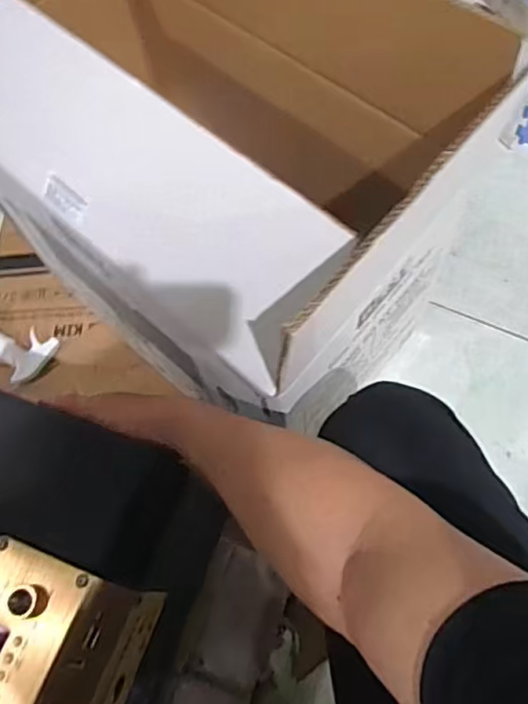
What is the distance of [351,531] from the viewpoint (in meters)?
0.353

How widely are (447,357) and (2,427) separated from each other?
668 millimetres

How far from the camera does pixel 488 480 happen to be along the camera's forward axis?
0.464 m

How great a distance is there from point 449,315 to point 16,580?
72.9 cm

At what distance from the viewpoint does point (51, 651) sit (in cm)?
45.7

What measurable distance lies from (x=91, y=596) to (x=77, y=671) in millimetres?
48

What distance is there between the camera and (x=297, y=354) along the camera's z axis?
49.3 centimetres

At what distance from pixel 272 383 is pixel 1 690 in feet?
0.911

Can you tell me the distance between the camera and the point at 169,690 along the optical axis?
2.286ft

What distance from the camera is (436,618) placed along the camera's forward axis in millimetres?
270

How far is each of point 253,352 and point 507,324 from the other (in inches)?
24.05

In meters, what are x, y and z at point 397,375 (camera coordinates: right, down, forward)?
(0.210, 0.027, 0.940)

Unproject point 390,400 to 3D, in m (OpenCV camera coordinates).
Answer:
(0.101, 0.033, 0.477)

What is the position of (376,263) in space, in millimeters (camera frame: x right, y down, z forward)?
(101, -82, 524)

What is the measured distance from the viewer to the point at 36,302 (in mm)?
1048

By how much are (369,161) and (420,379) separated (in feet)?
1.231

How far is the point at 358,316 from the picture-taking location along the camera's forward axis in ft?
1.871

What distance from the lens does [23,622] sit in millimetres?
460
